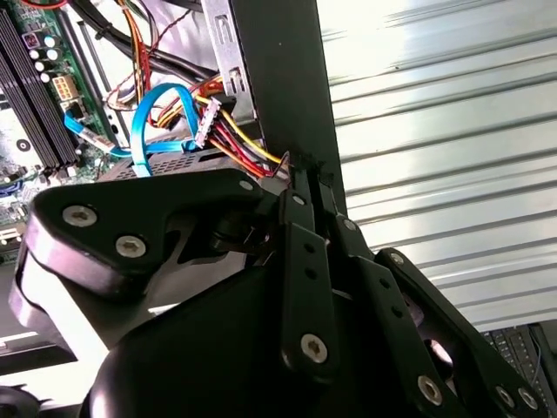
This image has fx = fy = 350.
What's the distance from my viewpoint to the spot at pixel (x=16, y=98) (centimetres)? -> The spot at pixel (x=16, y=98) lies at roughly 30.2 cm from the camera.
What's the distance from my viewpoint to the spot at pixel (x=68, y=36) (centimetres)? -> The spot at pixel (x=68, y=36) lies at roughly 29.3 cm from the camera.
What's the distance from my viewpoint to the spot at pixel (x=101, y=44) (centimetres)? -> The spot at pixel (x=101, y=44) lies at roughly 30.0 cm from the camera.
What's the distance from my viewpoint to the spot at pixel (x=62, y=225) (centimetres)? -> The spot at pixel (x=62, y=225) lies at roughly 6.7 cm from the camera.
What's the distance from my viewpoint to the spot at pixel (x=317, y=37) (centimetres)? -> The spot at pixel (x=317, y=37) lies at roughly 15.5 cm from the camera.
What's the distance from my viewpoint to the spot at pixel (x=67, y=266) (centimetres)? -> The spot at pixel (x=67, y=266) lies at roughly 6.6 cm from the camera.
